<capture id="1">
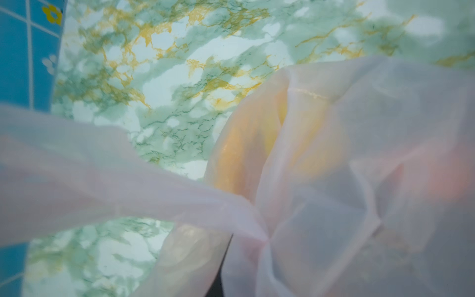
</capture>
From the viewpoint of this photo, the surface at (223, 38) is 20.6 centimeters away.
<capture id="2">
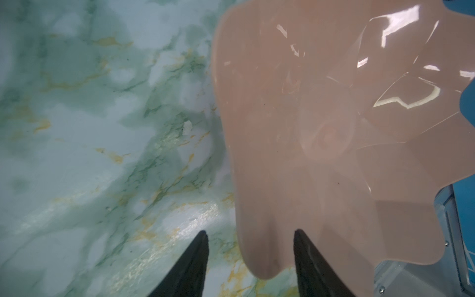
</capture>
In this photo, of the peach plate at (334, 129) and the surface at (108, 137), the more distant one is the peach plate at (334, 129).
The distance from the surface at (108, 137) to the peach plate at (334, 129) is 18.7 centimeters.
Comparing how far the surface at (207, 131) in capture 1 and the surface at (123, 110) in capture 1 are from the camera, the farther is the surface at (123, 110) in capture 1.
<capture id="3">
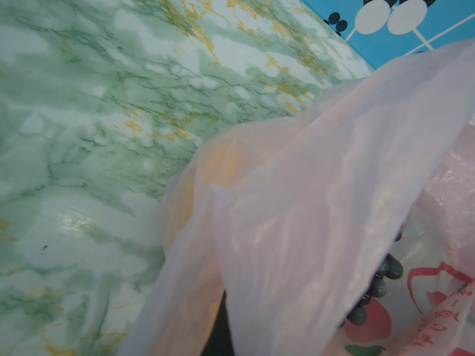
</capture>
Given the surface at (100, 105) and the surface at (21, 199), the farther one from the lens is the surface at (100, 105).
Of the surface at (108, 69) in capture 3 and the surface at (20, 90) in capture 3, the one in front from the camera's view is the surface at (20, 90) in capture 3.
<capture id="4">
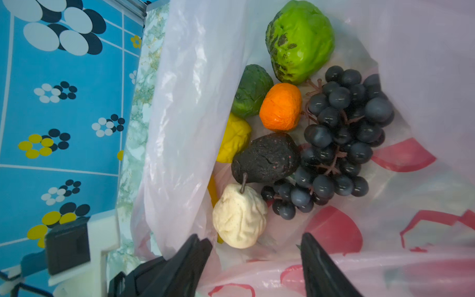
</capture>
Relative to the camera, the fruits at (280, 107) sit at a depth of 17.4 centimeters.
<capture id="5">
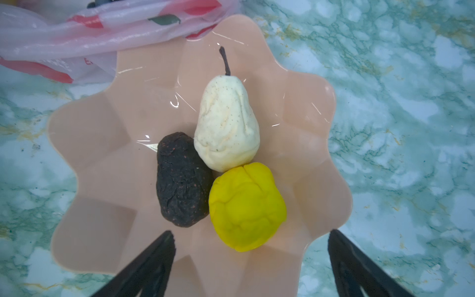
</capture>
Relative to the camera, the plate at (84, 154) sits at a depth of 14.7 centimeters.
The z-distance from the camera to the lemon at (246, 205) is 12.9 centimeters.
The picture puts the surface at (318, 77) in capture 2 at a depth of 14.5 centimeters.
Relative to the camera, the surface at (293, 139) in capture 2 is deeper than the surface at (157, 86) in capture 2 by 2.9 centimeters.
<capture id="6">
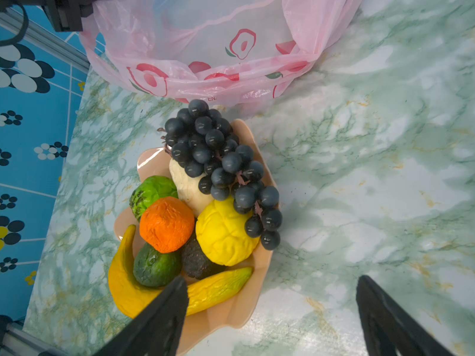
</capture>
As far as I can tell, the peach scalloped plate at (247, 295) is 19.4 centimeters from the camera.
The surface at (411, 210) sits 17.1 centimeters from the camera.
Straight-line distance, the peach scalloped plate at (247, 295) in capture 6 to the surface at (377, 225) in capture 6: 14.4 centimeters.
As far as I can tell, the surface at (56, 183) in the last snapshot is 67.2 centimeters from the camera.
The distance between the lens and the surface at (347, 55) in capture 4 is 19.1 centimeters.
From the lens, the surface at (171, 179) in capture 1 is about 18.3 centimeters away.
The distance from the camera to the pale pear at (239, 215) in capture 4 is 17.5 centimeters.
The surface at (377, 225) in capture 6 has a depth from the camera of 18.5 centimeters.
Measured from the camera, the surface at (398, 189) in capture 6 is 18.0 centimeters away.
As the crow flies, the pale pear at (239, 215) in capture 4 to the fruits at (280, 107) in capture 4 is 10.9 centimeters.
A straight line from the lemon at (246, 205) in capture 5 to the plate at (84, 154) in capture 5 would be 15.0 centimeters long.
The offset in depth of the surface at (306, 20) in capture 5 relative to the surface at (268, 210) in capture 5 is 9.8 centimeters.
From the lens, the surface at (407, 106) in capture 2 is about 15.5 centimeters away.
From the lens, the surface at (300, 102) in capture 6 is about 26.2 centimeters away.
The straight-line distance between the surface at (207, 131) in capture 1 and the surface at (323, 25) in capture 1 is 17.1 centimeters.
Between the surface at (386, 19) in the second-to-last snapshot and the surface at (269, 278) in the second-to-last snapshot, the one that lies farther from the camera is the surface at (386, 19) in the second-to-last snapshot.
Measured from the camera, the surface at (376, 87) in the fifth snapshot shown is 22.6 centimeters away.
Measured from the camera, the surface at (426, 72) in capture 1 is 15.7 centimeters away.
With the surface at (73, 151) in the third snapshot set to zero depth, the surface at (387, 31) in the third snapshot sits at 23.2 centimeters.
